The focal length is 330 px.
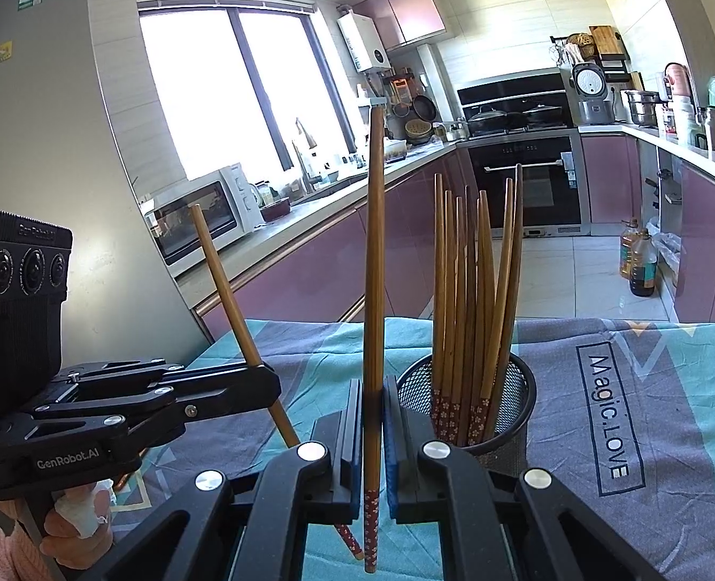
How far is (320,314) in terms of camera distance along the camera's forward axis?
1020 millimetres

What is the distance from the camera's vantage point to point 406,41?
6.642 ft

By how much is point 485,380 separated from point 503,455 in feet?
0.148

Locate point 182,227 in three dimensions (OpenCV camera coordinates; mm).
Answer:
(-502, -184, 834)

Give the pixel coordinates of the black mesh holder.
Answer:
(519,381)

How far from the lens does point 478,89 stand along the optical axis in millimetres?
2087

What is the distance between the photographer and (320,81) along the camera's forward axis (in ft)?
6.652

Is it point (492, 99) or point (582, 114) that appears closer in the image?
point (582, 114)

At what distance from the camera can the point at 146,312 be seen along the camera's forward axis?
0.527 m

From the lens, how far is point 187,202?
2.765ft

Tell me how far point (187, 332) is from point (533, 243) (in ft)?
7.154

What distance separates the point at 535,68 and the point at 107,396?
2.854 metres

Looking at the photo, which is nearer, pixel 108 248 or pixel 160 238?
pixel 108 248

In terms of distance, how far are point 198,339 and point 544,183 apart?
7.195 ft

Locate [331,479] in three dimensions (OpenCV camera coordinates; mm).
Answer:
(-6, 43, 67)

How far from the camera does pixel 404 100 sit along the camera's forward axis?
7.771ft

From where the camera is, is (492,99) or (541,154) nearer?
(541,154)

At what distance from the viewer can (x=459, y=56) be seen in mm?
2088
